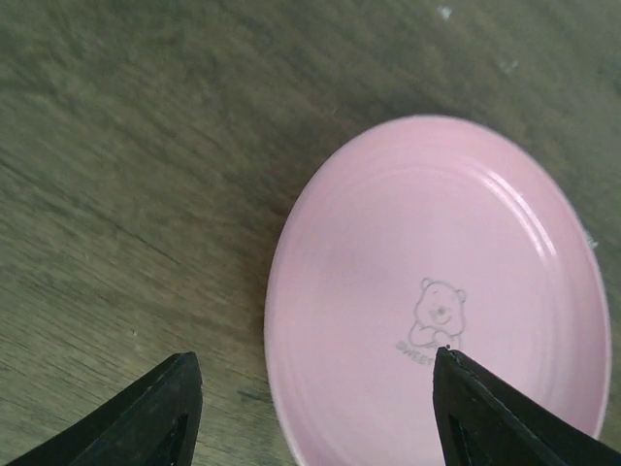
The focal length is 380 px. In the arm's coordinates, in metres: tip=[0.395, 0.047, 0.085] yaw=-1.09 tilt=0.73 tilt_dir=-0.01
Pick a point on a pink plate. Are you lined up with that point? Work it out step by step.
Pink plate: pixel (430, 237)
Where the gripper would land if lowered straight down: (267, 356)
Gap right in the picture: about 0.094 m
Gap up in the picture: about 0.054 m
Picture right, in the arm's axes = (cos(yaw), sin(yaw)) = (cos(-1.09), sin(-1.09)) = (0.462, -0.887)
Picture up, in the arm's axes = (-sin(yaw), cos(yaw)) = (0.887, 0.462)
Move = gap right * picture right + gap up * picture up = 0.094 * (0.462, -0.887) + 0.054 * (0.887, 0.462) = (0.091, -0.058) m
Goal = tip + move = (0.395, 0.047) + (0.091, -0.058) = (0.486, -0.011) m
Distance to move = sqrt(0.091^2 + (-0.058)^2) = 0.108 m
Lined up (within 0.02 m)? 0.108 >= 0.02, so no
